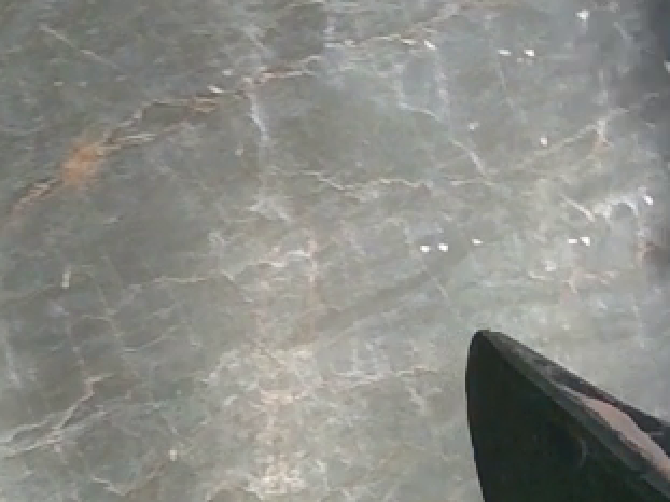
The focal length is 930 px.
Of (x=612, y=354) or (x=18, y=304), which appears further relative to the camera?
(x=612, y=354)

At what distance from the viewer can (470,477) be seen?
1.198 feet

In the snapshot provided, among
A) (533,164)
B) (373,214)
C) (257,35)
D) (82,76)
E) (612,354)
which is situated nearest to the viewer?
(82,76)

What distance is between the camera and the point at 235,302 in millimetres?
319

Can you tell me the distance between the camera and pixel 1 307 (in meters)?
0.287

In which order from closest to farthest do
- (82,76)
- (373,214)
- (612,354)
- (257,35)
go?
(82,76) → (257,35) → (373,214) → (612,354)

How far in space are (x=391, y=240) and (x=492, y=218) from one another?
0.135 ft

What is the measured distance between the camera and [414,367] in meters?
0.349

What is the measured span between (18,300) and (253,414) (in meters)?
0.091

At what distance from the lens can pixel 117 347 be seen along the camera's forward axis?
0.999 ft

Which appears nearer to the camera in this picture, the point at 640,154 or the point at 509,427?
the point at 509,427

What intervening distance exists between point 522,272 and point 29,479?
194 millimetres

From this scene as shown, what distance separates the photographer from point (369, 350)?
1.119 ft

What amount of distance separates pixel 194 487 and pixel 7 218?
114mm

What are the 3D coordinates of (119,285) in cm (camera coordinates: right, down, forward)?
(-7.2, 1.1, 30.2)

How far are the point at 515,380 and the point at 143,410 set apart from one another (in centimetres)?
20.5

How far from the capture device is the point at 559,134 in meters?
0.360

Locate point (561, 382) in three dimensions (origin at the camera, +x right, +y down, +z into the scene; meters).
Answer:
(0.028, 0.017, 0.125)

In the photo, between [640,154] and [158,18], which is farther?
[640,154]

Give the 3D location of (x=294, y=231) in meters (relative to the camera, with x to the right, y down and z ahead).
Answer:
(-0.015, -0.007, 0.324)

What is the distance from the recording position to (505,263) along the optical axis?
1.177ft

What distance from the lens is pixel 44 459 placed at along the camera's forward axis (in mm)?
299

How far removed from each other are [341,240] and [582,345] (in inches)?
4.38
